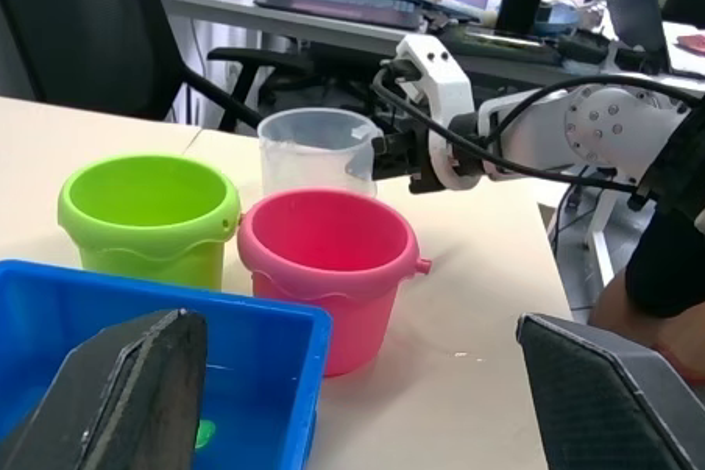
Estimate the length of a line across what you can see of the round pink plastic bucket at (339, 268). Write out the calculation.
Actual size ≈ 11.9 cm
Endpoints: (275, 196), (387, 322)
Size in the image = √((387 - 275)² + (322 - 196)²) = 169 px
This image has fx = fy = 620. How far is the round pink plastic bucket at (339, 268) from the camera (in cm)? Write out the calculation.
Depth = focal length · actual size / size in the image = 620 · 11.9 / 169 = 43.7 cm
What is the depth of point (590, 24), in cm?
131.8
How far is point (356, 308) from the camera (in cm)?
39.0
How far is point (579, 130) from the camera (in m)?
0.400
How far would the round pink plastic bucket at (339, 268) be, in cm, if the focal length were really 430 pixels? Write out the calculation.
Depth = focal length · actual size / size in the image = 430 · 11.9 / 169 = 30.3 cm
